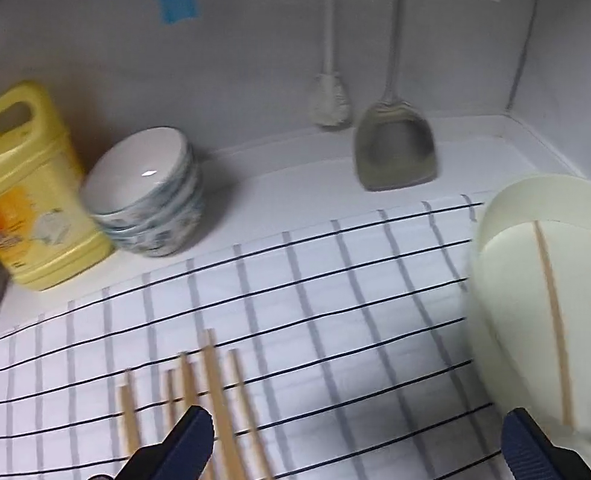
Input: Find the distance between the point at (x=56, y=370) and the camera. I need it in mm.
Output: 294 millimetres
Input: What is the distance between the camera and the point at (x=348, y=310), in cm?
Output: 30.8 centimetres
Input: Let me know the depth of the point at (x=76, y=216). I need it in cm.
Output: 33.4 centimetres
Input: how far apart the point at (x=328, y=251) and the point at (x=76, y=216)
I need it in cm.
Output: 26.0 centimetres
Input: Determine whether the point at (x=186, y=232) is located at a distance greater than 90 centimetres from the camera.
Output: No
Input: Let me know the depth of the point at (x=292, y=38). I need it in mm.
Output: 349 millimetres
